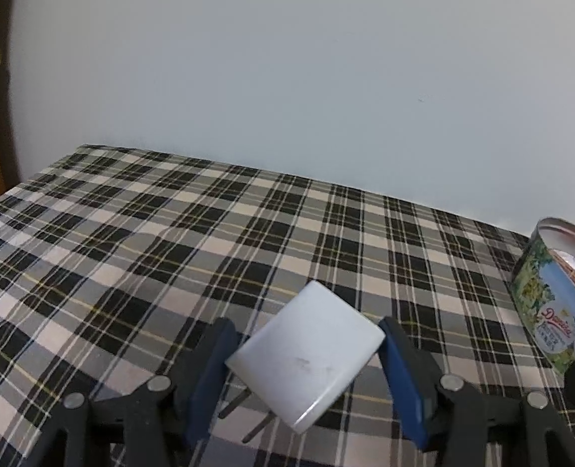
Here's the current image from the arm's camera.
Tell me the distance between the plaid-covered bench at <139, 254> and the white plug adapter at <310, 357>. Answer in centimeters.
Around 19 centimeters.

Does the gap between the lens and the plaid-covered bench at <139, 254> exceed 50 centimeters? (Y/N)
N

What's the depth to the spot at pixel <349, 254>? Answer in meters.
It's about 0.28 meters away.

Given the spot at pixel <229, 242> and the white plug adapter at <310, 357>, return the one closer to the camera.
Pretty sure it's the white plug adapter at <310, 357>.

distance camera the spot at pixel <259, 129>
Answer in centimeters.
It's roughly 39 centimeters from the lens.

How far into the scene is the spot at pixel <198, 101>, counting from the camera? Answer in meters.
0.39 meters from the camera.

